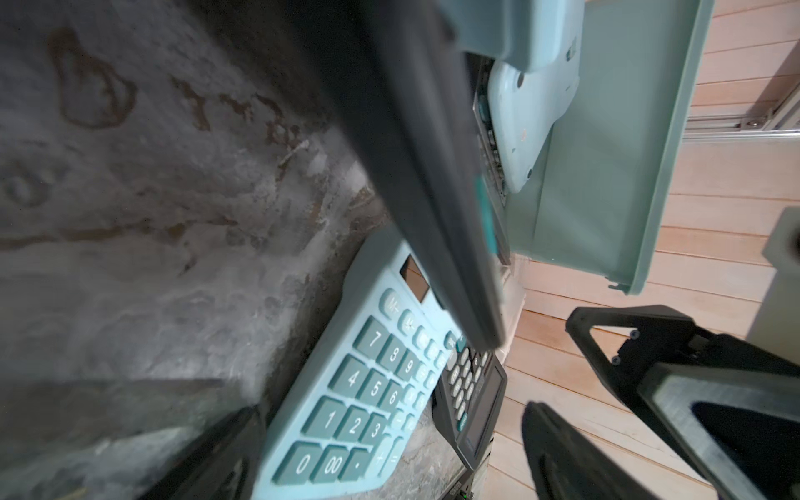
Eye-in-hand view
Determine the axial distance between the fingertips and the calculator at (340, 429). Answer: 8 mm
Need the left-right offset of the calculator at (340, 429) wrt the fingertips. Answer: Left: 21 mm
